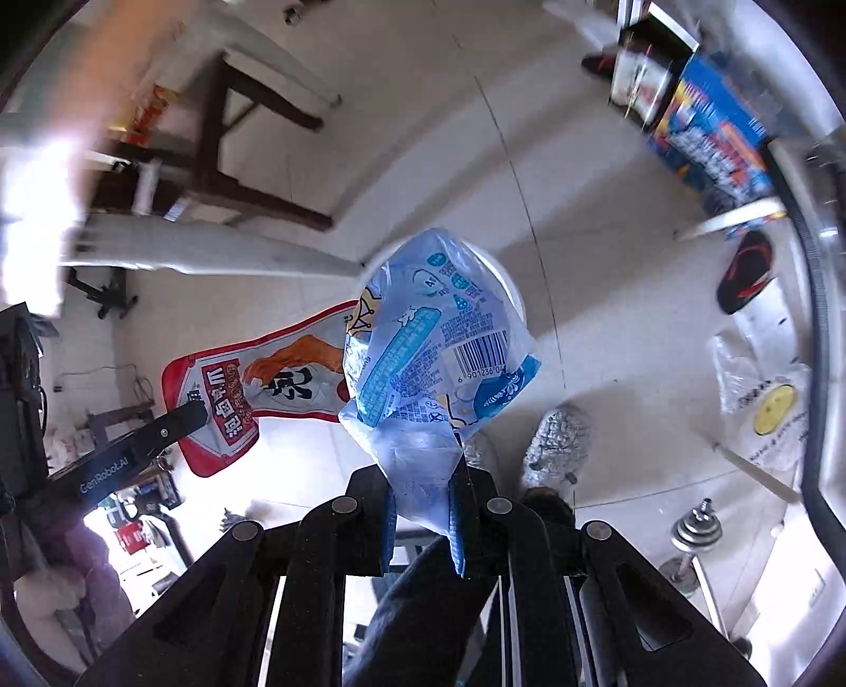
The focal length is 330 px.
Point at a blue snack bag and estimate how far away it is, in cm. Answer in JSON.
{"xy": [439, 346], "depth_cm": 10.0}
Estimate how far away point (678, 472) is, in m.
0.541
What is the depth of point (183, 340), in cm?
112.2
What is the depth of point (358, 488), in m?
0.093
